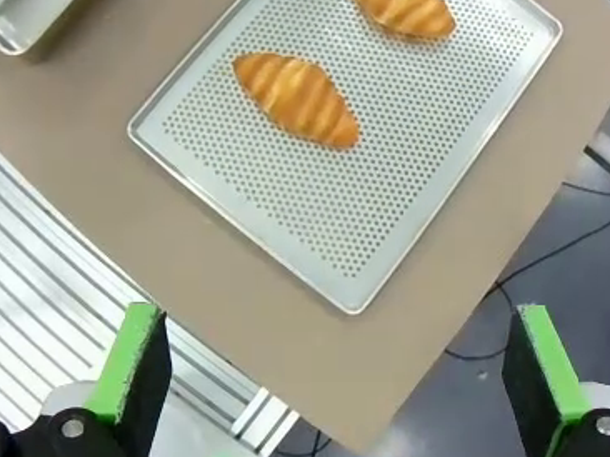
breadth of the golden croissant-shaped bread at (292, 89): 71 mm
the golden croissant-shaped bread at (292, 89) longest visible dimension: 129 mm
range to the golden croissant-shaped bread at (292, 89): 587 mm
